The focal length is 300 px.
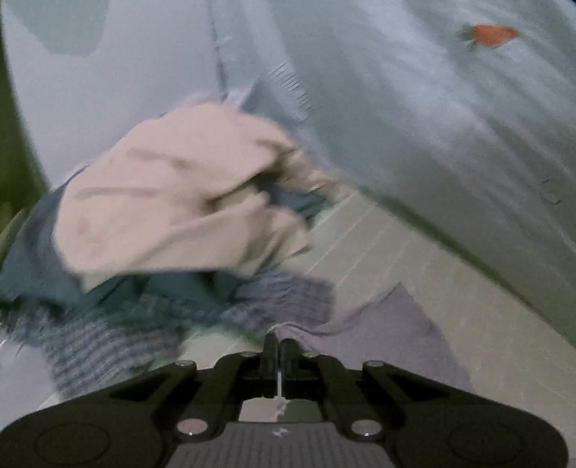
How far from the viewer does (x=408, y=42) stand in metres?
0.267

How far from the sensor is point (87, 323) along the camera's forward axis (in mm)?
226

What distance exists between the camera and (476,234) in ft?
1.143

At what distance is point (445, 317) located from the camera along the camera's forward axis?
286mm

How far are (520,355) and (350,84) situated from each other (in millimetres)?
408

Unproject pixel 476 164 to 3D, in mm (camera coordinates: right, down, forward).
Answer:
(224, -90, 295)

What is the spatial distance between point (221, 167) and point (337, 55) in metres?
0.231

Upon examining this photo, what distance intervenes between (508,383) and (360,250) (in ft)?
0.799

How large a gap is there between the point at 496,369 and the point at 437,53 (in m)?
0.350

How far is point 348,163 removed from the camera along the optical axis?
1.544 feet

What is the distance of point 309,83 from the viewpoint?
41.8 cm

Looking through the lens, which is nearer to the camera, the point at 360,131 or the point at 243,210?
the point at 243,210

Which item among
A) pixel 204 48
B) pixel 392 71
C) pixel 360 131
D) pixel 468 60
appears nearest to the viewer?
pixel 468 60

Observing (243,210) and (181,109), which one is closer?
(243,210)

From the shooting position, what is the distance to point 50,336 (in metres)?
0.219

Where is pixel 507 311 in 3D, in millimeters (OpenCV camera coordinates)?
(283, 89, 291)

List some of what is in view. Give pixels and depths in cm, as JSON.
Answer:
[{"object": "pale blue sheet", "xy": [418, 103], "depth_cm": 30.9}, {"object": "mat", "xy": [398, 253], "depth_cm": 35.5}]

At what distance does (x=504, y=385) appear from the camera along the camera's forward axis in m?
0.221
